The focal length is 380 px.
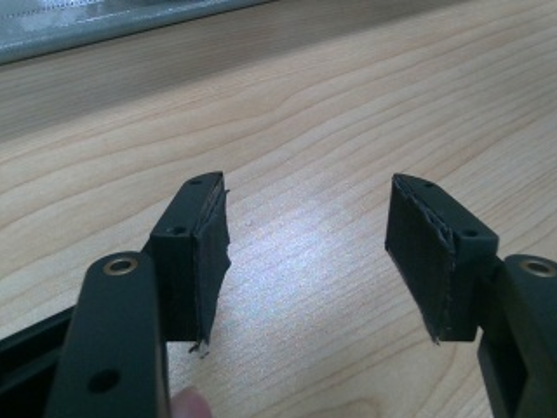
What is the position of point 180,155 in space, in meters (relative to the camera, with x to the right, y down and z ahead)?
(-0.041, -0.022, 0.159)

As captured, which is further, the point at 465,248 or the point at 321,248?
the point at 321,248

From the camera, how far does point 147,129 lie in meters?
0.16

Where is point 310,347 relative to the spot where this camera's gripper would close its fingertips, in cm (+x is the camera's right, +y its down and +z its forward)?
(-0.1, 4.4, 1.4)

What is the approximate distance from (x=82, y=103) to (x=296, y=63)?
0.11m

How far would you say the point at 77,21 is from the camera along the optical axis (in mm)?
184

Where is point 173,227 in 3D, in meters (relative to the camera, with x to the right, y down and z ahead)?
(-0.022, 0.004, 0.080)

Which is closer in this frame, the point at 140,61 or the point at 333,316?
the point at 333,316

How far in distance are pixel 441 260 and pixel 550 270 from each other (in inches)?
0.76

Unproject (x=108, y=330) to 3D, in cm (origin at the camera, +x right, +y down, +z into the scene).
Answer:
(-2.6, 1.9, 5.9)

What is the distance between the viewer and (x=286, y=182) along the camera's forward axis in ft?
0.52

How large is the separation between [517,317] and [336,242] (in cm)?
8.7

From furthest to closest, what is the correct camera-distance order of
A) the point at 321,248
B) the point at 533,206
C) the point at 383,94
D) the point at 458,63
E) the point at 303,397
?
the point at 458,63
the point at 383,94
the point at 533,206
the point at 321,248
the point at 303,397

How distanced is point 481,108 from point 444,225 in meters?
0.16

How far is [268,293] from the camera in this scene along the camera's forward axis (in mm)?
134

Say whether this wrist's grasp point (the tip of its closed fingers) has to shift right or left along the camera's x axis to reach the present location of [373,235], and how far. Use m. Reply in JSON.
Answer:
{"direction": "right", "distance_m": 0.027}

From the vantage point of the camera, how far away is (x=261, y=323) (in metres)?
0.13

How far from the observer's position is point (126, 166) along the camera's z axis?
15.2 centimetres

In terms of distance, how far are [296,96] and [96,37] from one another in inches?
4.00

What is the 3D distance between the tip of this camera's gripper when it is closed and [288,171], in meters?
0.06

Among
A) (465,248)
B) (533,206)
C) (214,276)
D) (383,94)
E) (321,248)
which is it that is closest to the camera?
(465,248)

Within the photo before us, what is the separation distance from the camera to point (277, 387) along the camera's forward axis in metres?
0.12

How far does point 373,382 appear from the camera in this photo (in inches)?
4.83

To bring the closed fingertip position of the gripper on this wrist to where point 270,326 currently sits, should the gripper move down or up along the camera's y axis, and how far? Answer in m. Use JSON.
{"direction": "down", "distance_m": 0.038}

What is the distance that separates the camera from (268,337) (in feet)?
0.41

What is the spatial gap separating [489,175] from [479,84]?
67mm
